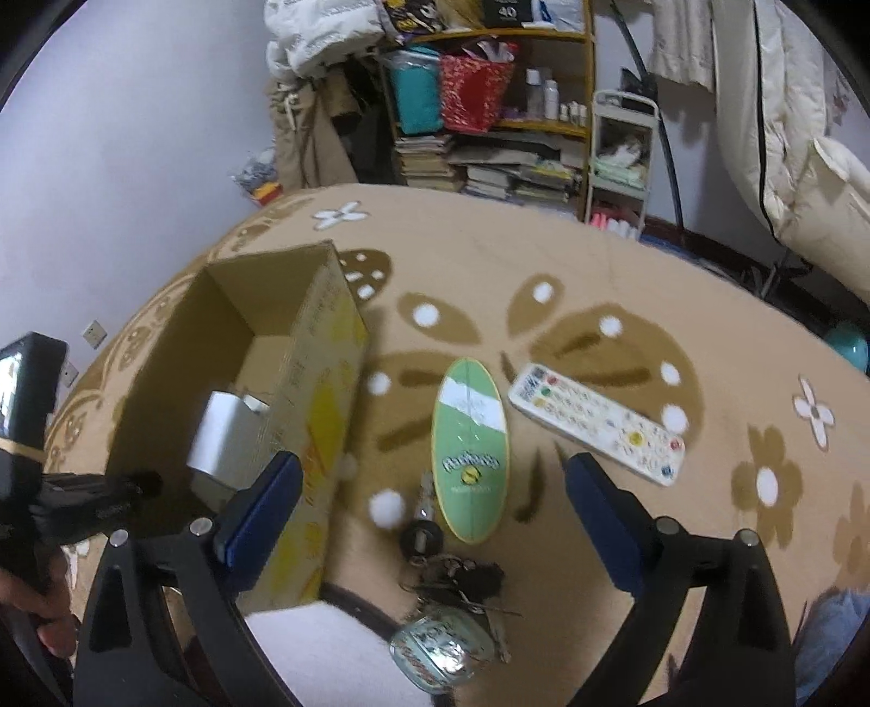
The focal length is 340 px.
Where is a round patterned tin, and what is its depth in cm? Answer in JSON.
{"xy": [441, 650], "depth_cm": 13.9}
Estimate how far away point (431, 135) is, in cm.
96.4
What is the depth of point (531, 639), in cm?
15.1
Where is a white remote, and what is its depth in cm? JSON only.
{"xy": [596, 422], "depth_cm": 22.1}
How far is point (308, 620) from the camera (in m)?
0.173
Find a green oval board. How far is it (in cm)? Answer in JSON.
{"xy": [471, 452], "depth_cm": 23.3}
